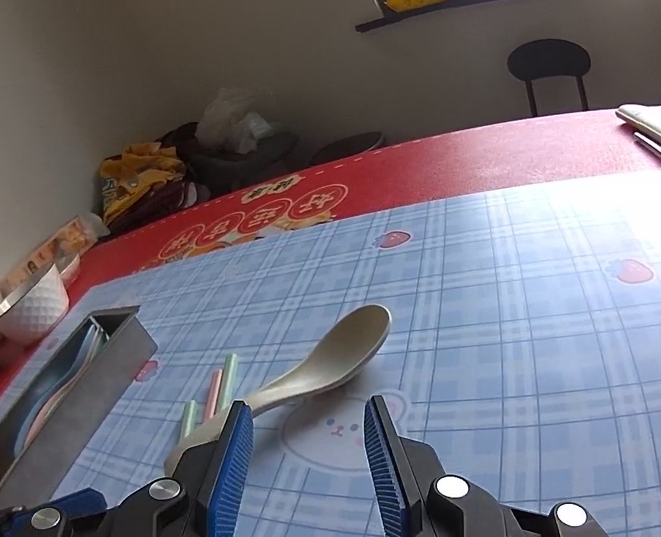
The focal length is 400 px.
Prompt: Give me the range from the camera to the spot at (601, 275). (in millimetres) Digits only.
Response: 195

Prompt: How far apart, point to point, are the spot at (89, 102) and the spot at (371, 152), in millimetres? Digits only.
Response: 1024

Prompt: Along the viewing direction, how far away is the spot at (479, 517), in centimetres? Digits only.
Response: 6.2

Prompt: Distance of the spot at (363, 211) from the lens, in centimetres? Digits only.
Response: 38.3

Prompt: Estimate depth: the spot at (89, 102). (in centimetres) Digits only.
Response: 103.3

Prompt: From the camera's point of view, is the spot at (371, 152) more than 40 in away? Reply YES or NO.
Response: NO

